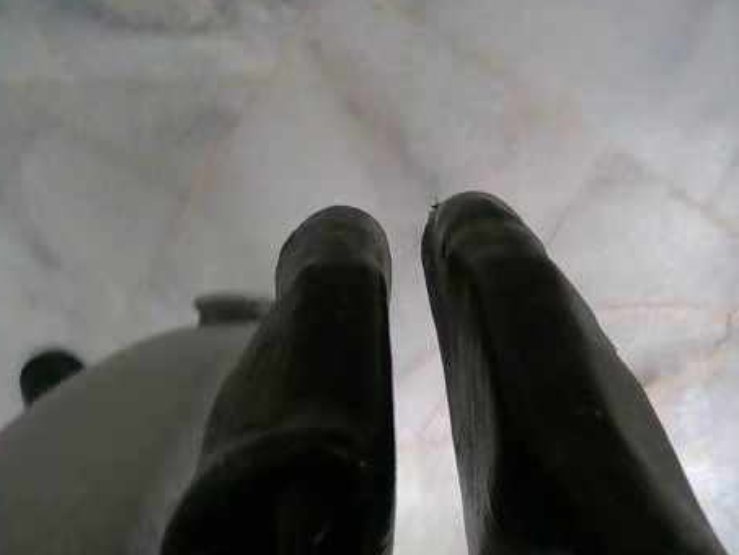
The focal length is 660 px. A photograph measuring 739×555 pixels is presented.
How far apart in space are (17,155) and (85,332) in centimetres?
16.5

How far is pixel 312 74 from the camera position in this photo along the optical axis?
0.567 metres

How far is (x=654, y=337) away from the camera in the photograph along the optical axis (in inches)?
23.03

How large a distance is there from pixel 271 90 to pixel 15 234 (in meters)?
0.262

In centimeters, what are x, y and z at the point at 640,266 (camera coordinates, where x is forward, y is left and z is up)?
(57.7, -24.4, 0.9)

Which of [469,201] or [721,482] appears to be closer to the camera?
[469,201]

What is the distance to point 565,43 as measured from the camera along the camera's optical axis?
556 millimetres

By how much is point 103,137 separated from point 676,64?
0.502m

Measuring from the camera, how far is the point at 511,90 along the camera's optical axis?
0.562 meters

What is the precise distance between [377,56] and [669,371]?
1.270ft

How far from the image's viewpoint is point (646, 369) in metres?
0.588

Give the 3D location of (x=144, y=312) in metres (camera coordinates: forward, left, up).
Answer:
(0.594, 0.202, -0.032)

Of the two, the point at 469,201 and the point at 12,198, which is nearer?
the point at 469,201

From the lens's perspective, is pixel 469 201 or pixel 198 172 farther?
pixel 198 172

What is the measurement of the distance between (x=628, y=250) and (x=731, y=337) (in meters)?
0.128

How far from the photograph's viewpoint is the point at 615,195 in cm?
57.0

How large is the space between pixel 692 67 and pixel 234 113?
0.400 meters

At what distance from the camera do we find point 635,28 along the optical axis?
1.814 feet

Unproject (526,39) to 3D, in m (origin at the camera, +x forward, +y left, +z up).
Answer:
(0.557, -0.134, 0.203)

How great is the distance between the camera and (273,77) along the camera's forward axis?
569mm

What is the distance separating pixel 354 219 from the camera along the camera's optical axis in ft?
0.308
